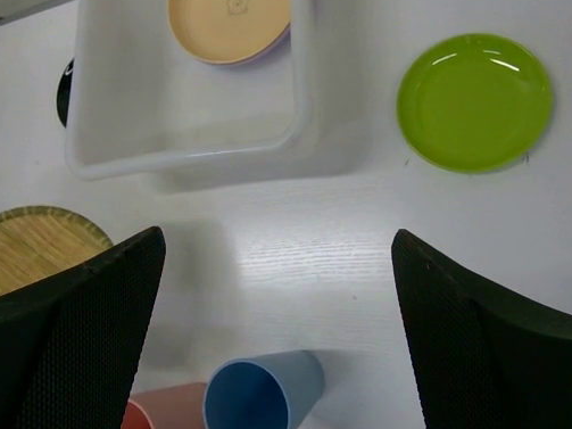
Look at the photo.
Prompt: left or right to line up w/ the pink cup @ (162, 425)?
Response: From what I can see, left.

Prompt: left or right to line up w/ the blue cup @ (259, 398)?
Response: Left, I think.

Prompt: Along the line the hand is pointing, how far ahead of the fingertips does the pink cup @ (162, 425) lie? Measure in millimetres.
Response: 12 millimetres along the approach axis.

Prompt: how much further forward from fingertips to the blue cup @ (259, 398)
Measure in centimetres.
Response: Around 4 centimetres to go.

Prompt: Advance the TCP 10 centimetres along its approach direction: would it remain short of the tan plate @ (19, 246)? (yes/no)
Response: yes

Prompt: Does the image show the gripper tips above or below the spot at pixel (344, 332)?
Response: In the image, the gripper tips are above the spot at pixel (344, 332).

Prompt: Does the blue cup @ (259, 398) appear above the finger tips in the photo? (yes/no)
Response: No.

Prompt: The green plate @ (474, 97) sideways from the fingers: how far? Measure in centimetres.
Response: For the green plate @ (474, 97): 20 centimetres to the right.

